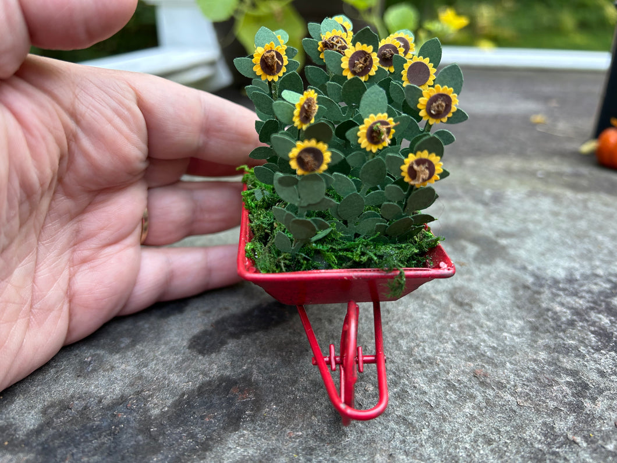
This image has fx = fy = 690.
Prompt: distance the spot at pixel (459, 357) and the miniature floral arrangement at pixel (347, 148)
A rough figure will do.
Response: roughly 3 in

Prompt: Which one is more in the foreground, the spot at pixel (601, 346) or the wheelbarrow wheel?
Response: the wheelbarrow wheel

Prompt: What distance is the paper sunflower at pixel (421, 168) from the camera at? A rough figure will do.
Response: roughly 7 in

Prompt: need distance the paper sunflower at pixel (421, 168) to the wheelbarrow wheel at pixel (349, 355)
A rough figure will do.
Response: roughly 2 in

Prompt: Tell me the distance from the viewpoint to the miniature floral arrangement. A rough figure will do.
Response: roughly 8 in

